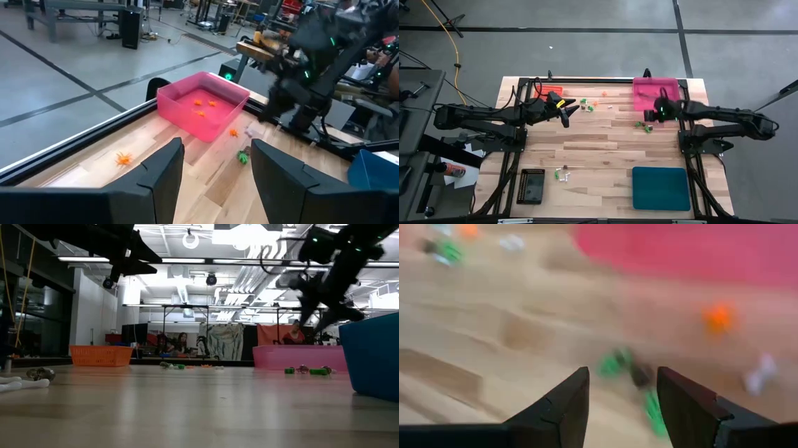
Operator: Tell me the distance from the viewpoint to the spot at pixel (x=731, y=294).
Robot: Roughly 0.167 m.
Operator: Quick one: depth of the spot at pixel (x=578, y=429)?
Robot: Close to 0.079 m.
Operator: Does the camera see the spot at pixel (x=678, y=442) from a shorter distance than the spot at pixel (x=606, y=267)? (yes/no)
Robot: yes
Operator: please estimate depth for the green trinkets at (x=618, y=363)
Robot: Looks like 0.201 m.
Operator: How far away does the spot at pixel (x=777, y=404) sit from the point where this was shot?
Robot: Looks like 0.153 m.
